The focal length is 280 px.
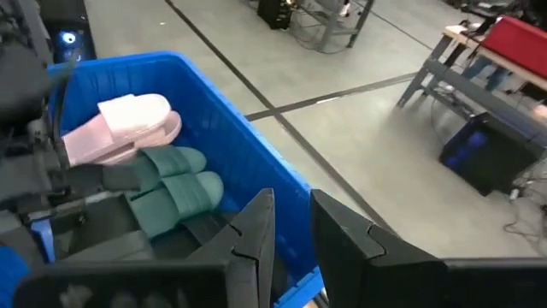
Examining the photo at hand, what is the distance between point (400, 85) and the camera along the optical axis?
318.0 centimetres

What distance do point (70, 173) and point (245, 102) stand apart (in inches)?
81.12

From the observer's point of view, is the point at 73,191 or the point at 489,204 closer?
the point at 73,191

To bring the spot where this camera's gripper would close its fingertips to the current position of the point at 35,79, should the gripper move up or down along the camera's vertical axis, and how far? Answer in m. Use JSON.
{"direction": "up", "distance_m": 0.078}

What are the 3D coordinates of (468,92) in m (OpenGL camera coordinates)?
(1.651, 0.494, -2.308)

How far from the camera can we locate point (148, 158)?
0.578 metres

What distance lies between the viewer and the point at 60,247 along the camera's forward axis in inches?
10.43

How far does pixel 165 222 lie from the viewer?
0.500 meters

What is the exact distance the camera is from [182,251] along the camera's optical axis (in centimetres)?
47.1

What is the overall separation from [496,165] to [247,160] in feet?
7.804

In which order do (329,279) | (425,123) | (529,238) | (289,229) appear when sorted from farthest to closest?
1. (425,123)
2. (529,238)
3. (289,229)
4. (329,279)

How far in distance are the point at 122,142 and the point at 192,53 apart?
2.297 m

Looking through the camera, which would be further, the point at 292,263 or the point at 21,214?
the point at 292,263

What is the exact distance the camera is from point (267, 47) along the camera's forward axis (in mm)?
3043

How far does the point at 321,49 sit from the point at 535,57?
1934 mm

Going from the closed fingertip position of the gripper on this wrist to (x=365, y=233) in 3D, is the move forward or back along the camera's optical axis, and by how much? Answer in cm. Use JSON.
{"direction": "back", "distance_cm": 4.1}

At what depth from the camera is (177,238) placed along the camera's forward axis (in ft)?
1.600

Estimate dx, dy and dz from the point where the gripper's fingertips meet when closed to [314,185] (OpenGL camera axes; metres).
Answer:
(0.275, -0.204, -1.750)

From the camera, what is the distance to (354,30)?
11.088 ft

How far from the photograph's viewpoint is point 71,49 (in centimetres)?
168.9

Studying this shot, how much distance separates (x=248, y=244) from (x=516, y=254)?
2.549 metres

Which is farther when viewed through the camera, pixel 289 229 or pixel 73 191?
pixel 289 229

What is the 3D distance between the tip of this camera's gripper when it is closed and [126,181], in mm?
259

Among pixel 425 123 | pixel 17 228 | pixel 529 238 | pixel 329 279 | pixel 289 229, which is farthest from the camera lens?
pixel 425 123

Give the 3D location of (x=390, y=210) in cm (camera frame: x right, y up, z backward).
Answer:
(79.4, -39.1, -186.3)

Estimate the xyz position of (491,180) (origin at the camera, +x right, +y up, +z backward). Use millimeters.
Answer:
(1727, -223, -2167)

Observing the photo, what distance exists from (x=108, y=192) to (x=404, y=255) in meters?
0.315
